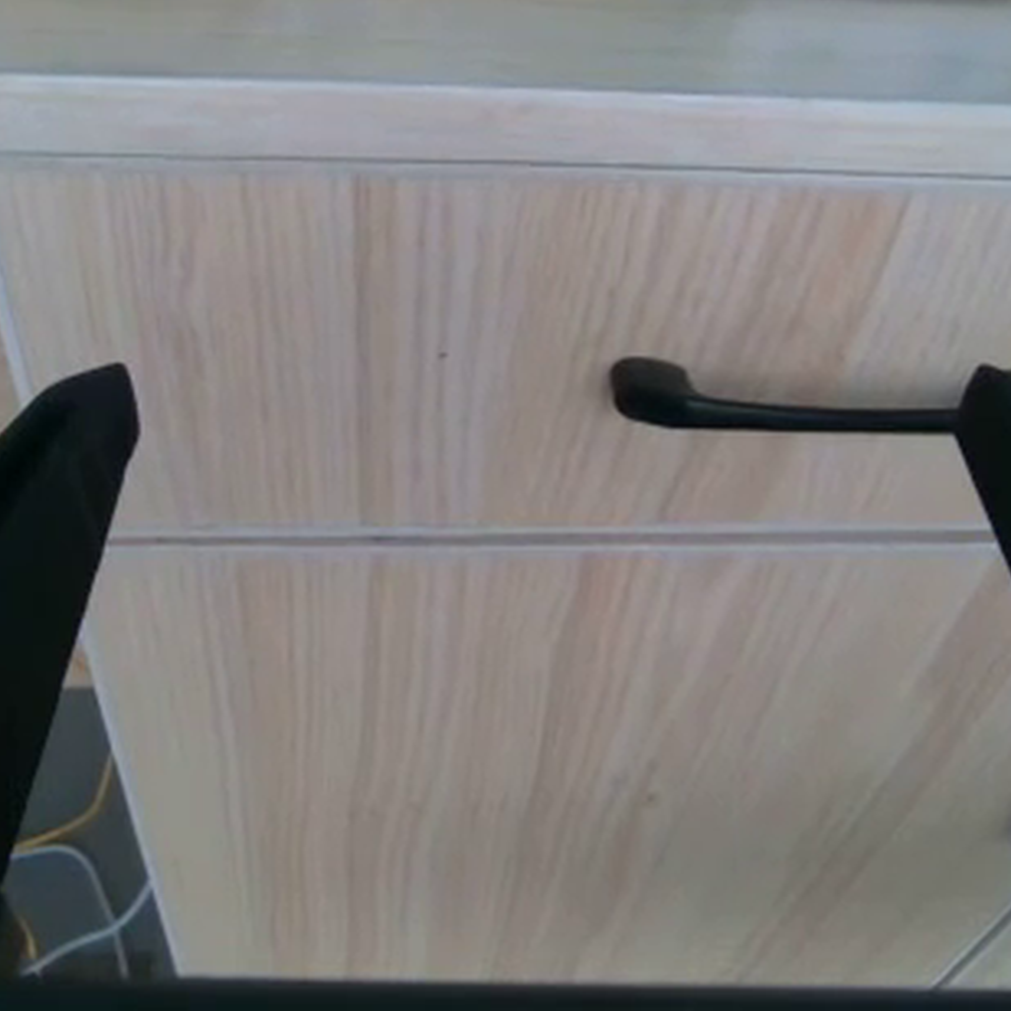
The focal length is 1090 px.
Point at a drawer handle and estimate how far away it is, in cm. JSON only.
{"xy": [790, 410], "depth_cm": 28.8}
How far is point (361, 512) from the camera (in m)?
0.32
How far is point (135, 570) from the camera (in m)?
0.33
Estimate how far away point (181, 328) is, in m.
0.27
